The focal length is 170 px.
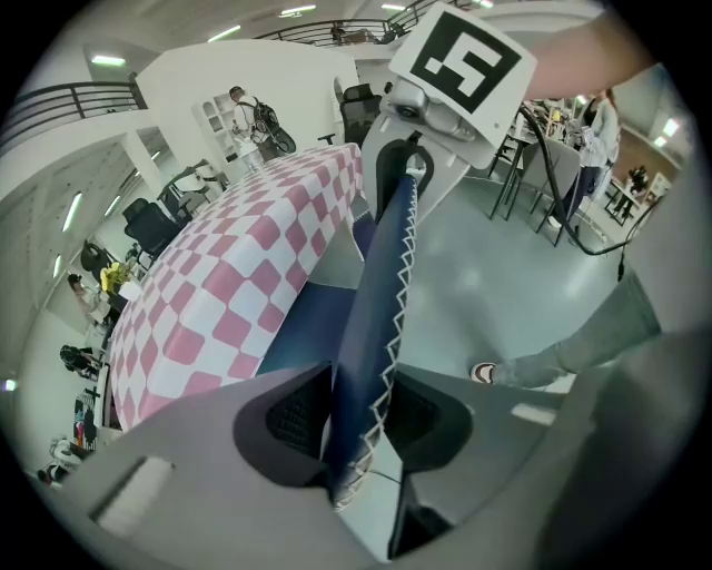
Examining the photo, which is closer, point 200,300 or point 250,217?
point 200,300

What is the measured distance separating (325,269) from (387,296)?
1.19 metres

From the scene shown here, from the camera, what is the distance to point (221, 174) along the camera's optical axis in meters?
2.26

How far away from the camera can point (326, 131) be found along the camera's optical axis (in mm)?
2498

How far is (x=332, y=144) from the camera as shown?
1562 millimetres

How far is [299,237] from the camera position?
444mm

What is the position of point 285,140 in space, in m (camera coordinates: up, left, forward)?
(2.185, 1.015, 2.041)

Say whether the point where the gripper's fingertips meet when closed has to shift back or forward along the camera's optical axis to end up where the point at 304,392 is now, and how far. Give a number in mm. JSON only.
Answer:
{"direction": "back", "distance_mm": 35}

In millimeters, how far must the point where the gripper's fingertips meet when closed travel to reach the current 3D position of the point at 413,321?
860

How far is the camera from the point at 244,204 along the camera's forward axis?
438 mm

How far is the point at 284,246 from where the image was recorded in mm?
397

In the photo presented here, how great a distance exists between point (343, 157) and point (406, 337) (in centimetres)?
88.6

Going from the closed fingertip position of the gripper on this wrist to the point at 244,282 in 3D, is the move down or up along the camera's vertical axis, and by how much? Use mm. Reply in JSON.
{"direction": "up", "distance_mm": 53}

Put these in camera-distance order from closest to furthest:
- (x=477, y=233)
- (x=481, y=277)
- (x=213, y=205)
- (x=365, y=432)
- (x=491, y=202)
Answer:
1. (x=365, y=432)
2. (x=213, y=205)
3. (x=481, y=277)
4. (x=477, y=233)
5. (x=491, y=202)

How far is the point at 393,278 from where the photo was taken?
10.5 cm

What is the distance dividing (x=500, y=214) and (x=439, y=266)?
1001 mm

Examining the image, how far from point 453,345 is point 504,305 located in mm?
437

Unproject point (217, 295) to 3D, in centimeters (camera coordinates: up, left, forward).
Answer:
(-2.5, 24.5, 26.0)

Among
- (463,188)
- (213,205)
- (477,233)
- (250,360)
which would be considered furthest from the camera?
(463,188)

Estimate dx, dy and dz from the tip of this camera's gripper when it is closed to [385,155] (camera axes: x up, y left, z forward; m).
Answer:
(0.175, -0.025, 0.026)

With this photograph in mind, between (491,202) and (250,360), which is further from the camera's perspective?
(491,202)

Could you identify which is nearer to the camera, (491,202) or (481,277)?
(481,277)

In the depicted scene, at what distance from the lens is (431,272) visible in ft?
3.42

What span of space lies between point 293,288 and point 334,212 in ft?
1.05

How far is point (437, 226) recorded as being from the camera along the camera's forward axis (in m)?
1.28

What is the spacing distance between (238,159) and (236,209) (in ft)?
9.56

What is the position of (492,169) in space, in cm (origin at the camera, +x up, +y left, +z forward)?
(155.7, -195.7, 165.0)
